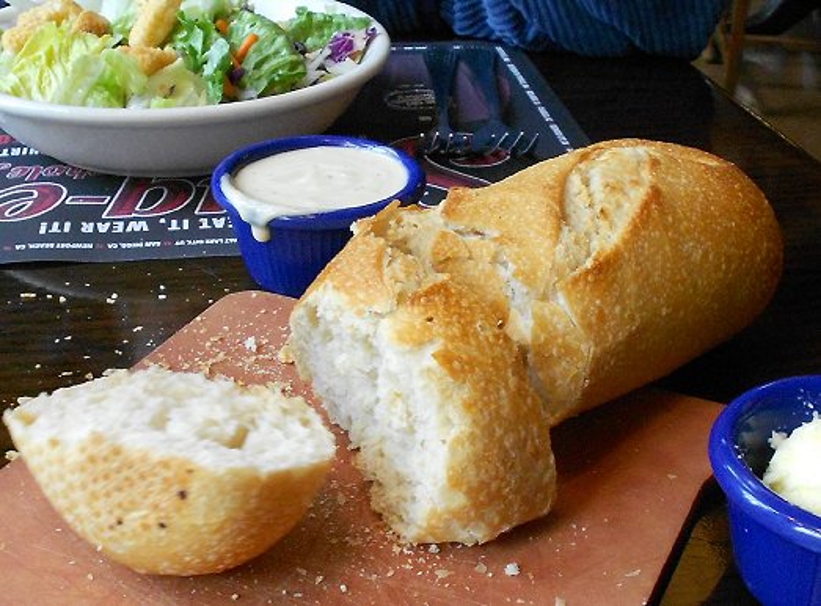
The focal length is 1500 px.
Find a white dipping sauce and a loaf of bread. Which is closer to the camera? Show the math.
White dipping sauce: at (311, 184), depth ≈ 54.3 cm
Loaf of bread: at (526, 319), depth ≈ 44.3 cm
Comparison: 44.3 < 54.3
Closer: loaf of bread
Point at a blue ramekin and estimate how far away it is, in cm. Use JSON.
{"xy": [305, 231], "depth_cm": 51.9}
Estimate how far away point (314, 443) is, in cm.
42.6
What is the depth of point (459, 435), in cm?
41.7
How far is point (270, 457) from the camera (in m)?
0.415
